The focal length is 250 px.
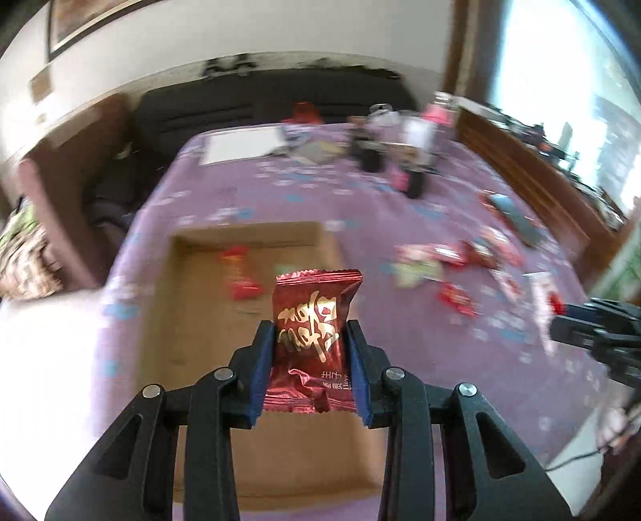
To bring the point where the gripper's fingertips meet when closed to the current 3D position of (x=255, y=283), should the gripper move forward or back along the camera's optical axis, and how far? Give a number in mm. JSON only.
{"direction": "forward", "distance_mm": 137}

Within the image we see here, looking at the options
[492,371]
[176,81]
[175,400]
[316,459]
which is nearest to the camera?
[175,400]

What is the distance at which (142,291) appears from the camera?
254mm

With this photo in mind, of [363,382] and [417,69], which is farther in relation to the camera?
[417,69]

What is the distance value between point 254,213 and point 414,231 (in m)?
0.245

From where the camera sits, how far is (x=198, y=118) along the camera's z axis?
45.20 inches

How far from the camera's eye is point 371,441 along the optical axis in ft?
0.507

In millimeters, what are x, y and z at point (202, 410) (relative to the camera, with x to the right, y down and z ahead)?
(-31, 42, 57)

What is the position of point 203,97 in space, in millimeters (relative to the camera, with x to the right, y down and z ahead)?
(-610, -955, 1097)

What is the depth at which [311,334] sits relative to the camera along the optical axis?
110 mm

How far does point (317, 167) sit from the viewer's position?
47.1 cm

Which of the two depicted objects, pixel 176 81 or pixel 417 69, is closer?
pixel 176 81

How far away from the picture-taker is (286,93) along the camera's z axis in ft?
3.895

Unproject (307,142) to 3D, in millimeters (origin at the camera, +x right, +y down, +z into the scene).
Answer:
(-4, -289, 542)

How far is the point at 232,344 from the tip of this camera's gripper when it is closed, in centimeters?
13.1

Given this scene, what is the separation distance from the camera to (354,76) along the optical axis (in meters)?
1.192

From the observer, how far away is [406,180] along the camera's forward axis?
39.6 centimetres

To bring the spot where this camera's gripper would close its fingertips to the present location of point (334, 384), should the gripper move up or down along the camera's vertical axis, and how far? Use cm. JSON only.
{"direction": "down", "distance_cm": 1.9}

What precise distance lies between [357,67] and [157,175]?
1414mm

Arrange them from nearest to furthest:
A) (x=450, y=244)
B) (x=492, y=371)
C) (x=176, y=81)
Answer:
1. (x=492, y=371)
2. (x=450, y=244)
3. (x=176, y=81)

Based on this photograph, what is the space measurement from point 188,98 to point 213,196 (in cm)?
121.6

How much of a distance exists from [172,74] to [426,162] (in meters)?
1.634

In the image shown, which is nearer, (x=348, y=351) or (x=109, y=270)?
(x=348, y=351)

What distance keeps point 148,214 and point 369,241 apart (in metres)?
0.358

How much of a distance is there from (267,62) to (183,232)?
152.9cm

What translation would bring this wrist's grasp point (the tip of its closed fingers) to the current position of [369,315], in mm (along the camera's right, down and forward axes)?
(67, 22, 131)

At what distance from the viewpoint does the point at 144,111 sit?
1035 millimetres
